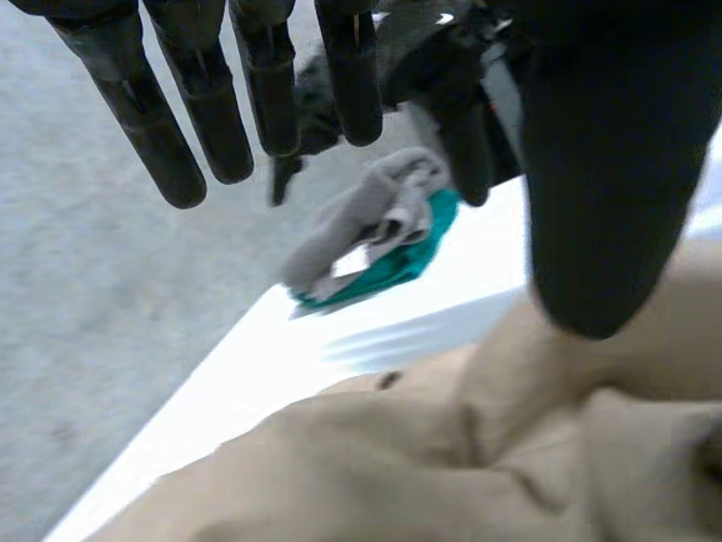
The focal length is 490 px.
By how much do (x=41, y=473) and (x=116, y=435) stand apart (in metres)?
0.095

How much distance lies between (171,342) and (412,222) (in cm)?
44.2

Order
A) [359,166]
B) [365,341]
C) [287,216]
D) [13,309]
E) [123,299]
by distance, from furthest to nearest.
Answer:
[359,166] > [287,216] > [123,299] > [13,309] > [365,341]

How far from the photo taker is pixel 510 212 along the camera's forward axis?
0.569 m

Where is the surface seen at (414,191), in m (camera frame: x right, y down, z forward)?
(0.060, -0.090, 0.558)

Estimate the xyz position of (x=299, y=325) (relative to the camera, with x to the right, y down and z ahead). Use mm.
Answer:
(-82, 72, 652)

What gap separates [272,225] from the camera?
0.998 m

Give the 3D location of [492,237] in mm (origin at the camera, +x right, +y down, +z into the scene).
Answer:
(144, -36, 539)

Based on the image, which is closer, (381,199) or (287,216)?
(381,199)

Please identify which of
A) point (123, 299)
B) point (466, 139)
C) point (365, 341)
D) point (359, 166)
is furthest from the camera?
point (359, 166)

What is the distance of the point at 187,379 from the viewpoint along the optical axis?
2.477 feet

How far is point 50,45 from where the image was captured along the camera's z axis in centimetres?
73.3

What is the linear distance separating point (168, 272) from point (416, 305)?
46.2 cm

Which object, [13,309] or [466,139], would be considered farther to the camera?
[13,309]

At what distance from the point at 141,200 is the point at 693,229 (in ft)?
2.412

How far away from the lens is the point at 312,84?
303 mm

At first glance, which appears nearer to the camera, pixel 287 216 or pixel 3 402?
pixel 3 402

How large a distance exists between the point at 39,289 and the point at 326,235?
39.0 cm

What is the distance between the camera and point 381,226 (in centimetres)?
54.4

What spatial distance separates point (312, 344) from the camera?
577mm

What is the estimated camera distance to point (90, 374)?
648 mm

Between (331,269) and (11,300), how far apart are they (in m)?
0.403

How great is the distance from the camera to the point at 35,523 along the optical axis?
557mm
